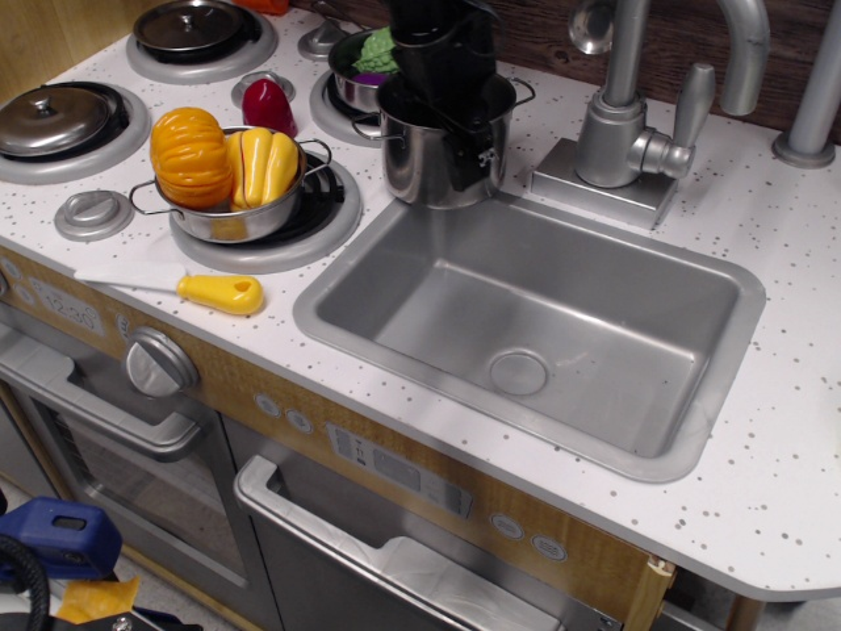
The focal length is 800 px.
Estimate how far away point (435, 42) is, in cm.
43.3
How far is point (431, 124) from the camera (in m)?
0.542
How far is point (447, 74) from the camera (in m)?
0.461
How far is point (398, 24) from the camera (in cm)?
43.4
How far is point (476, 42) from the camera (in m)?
0.455
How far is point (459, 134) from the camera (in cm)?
47.5
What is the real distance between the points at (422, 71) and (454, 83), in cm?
2.3
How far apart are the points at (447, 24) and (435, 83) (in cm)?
3.5
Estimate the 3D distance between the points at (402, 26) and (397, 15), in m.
0.008
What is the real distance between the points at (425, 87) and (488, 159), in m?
0.056
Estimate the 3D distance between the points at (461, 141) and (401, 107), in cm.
7.2
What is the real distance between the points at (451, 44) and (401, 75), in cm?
7.1
